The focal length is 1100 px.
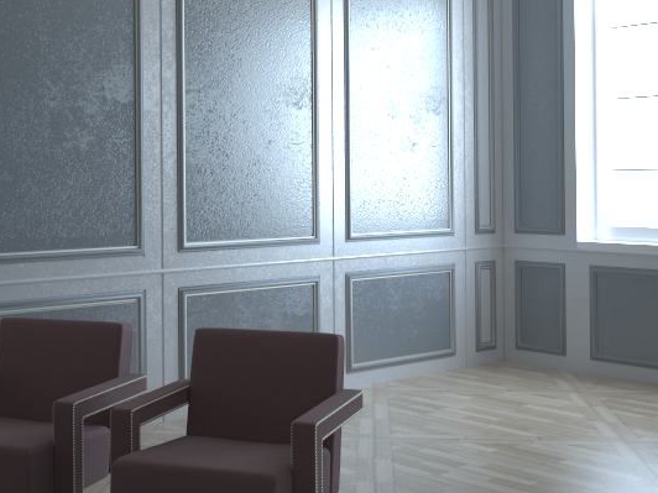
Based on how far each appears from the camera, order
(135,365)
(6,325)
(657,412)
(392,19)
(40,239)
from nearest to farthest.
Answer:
(6,325), (40,239), (135,365), (657,412), (392,19)

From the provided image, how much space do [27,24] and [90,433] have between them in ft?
6.17

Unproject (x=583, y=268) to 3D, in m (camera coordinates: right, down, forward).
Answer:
(1.36, 0.11, 6.02)

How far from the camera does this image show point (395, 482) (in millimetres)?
3924

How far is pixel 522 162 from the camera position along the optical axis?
627 centimetres

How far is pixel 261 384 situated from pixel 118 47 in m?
2.02

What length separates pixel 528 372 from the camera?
6.08 meters

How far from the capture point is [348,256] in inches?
219

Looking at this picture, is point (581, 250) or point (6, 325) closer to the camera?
point (6, 325)

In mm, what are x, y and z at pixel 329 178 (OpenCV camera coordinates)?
(2, -340, 5462)

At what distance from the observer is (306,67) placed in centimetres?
533

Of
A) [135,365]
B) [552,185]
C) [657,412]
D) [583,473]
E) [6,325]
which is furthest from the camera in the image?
[552,185]

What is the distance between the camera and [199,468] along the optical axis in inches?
107

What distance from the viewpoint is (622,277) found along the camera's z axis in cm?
585

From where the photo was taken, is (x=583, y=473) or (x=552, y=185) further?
(x=552, y=185)

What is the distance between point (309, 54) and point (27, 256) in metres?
1.79

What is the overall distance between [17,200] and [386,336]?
2.22 metres

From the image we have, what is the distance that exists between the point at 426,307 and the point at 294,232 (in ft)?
3.37

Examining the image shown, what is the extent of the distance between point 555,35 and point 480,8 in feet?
1.49

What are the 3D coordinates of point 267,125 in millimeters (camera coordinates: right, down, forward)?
(-291, -576, 5175)

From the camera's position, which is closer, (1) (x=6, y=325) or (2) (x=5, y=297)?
(1) (x=6, y=325)

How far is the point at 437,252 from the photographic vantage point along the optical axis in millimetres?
6023

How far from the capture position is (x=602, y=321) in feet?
19.5
